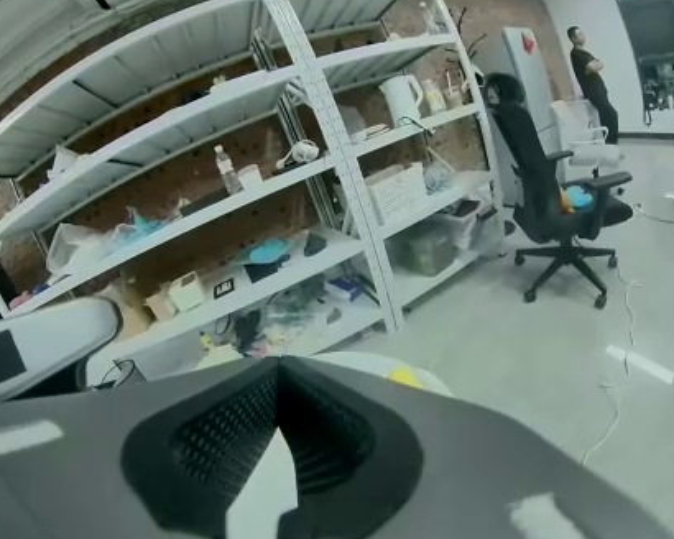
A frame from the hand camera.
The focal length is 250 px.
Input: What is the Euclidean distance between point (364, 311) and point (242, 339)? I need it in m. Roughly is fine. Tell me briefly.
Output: The actual distance between point (364, 311) and point (242, 339) is close to 0.7 m.
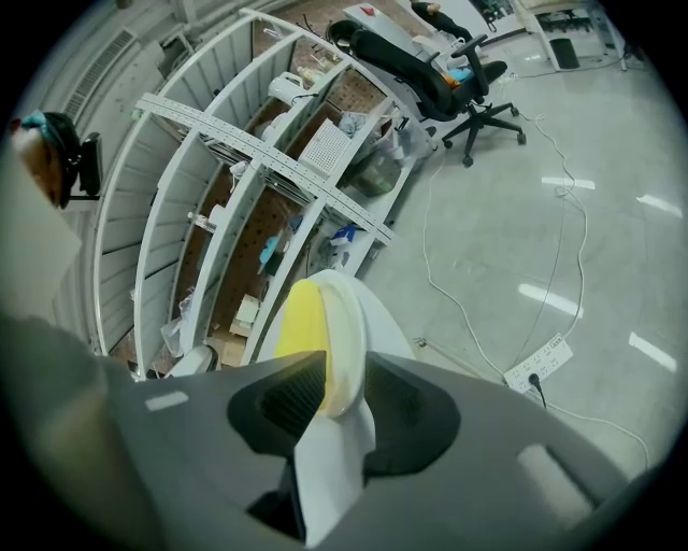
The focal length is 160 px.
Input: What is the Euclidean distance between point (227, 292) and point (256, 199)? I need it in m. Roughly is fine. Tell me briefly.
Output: The actual distance between point (227, 292) and point (256, 199) is close to 0.9 m.
